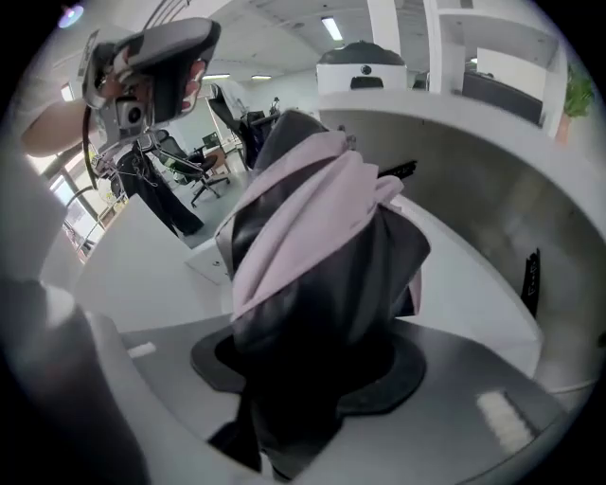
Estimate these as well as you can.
Q1. distance from camera to the spot at pixel 294,270 in cm? Round it. Digits only.
A1. 6

Q2. does the camera sit more than 5 centimeters from the spot at pixel 329,156
Write 1 for yes and 0 for no.
A2. 1

Q3. Estimate depth: the spot at pixel 317,195. Report lengths in cm. Round it. Digits only.
A3. 7

Q4. Please determine how far apart the spot at pixel 317,195 and the spot at pixel 269,281 are. Report lengths in cm. Round it. Digits only.
A4. 5

